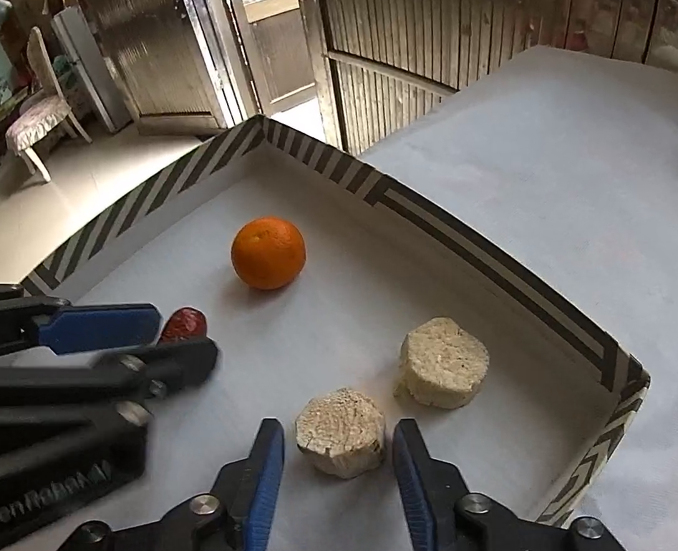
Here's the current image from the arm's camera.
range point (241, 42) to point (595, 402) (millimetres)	1876
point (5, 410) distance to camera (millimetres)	57
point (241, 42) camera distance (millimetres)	1508
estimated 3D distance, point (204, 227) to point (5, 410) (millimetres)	153
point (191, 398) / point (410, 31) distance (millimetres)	800
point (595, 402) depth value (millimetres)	110
